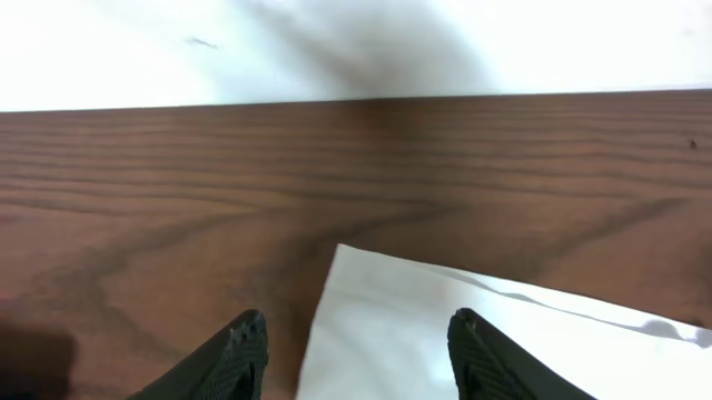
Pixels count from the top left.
Is the white fabric at (x=376, y=357) higher or lower than the gripper's aim point in the wrist camera, and by what distance? (in cm)
=> 5.7 cm down
Teleop check — nudging the hand 2 cm forward, would it still be short of the white fabric at (x=376, y=357)? (yes/no)
=> Yes
How far to the side of the end effector does the white fabric at (x=376, y=357) lie? (in cm)
=> 0.8 cm right
